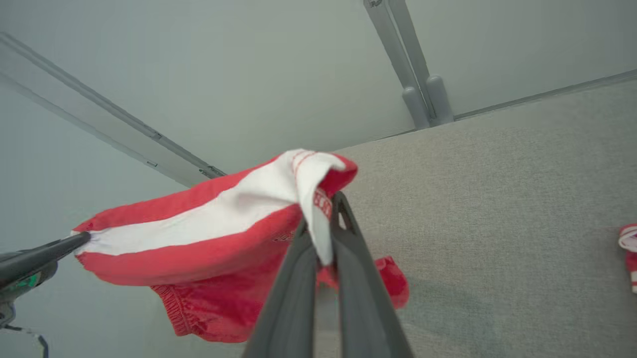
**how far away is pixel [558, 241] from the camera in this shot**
The camera is 222mm from pixel [558, 241].

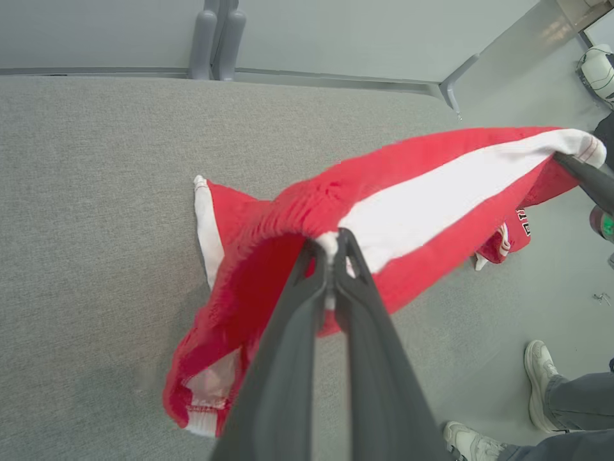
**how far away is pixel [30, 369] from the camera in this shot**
The camera is 229mm from pixel [30, 369].

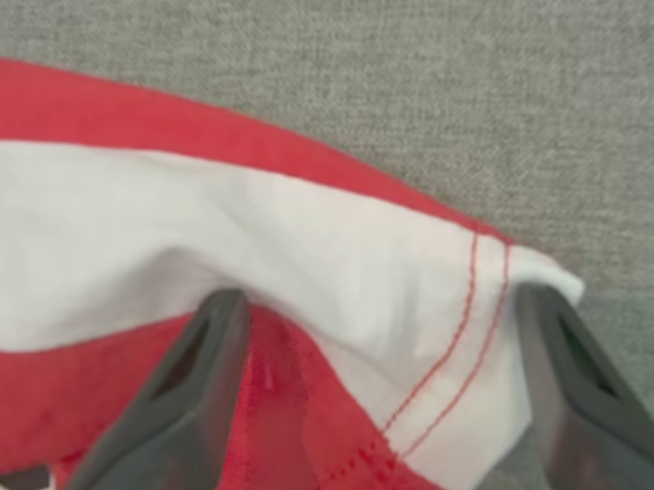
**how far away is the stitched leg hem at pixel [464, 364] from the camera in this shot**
The camera is 105mm from the stitched leg hem at pixel [464, 364].

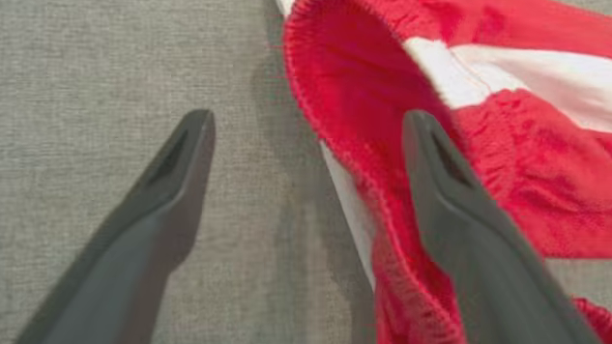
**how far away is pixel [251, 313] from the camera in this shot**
The camera is 169mm from pixel [251, 313].

